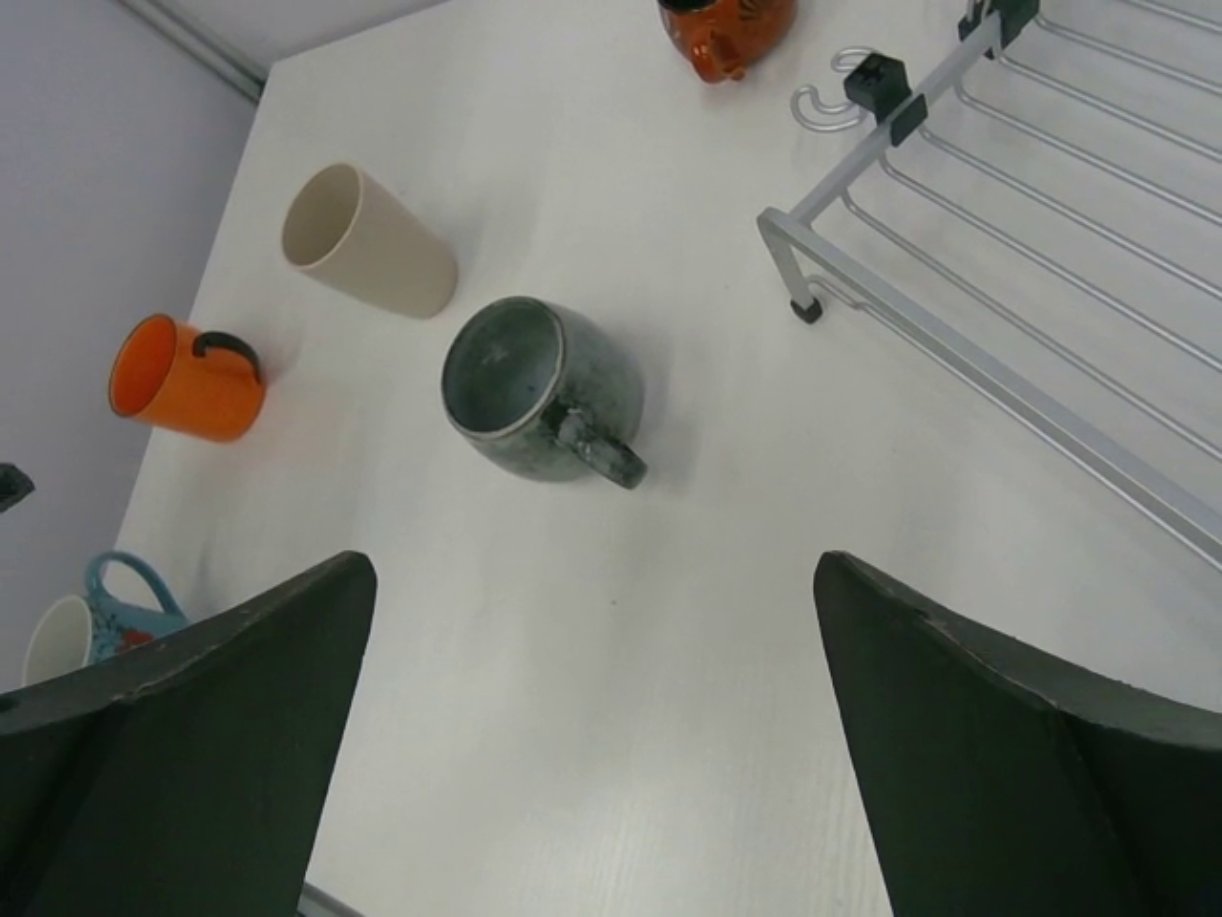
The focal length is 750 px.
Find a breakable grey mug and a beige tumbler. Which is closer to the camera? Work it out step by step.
Breakable grey mug: at (566, 396), depth ≈ 37.3 cm
Beige tumbler: at (354, 239), depth ≈ 46.5 cm
Comparison: 37.3 < 46.5
Closer to the camera: breakable grey mug
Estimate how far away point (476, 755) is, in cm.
43.4
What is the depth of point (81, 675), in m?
0.085
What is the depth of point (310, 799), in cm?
11.7
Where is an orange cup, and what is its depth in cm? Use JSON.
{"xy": [184, 381], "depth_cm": 57.5}
